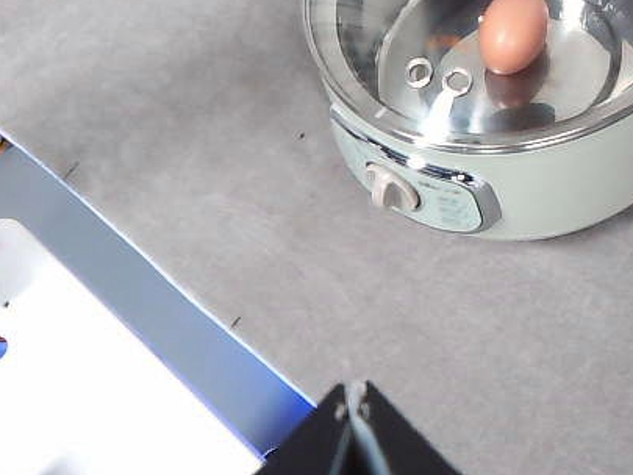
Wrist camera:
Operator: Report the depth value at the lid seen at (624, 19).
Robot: 459 millimeters
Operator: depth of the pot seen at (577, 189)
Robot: 390 millimeters
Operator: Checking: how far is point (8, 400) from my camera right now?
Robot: 549 millimeters
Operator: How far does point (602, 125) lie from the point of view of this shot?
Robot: 346 millimeters
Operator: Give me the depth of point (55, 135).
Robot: 653 millimeters
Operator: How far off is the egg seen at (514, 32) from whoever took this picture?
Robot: 439 millimeters
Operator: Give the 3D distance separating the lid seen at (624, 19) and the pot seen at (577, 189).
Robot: 146 millimeters
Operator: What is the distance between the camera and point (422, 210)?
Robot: 430 millimeters
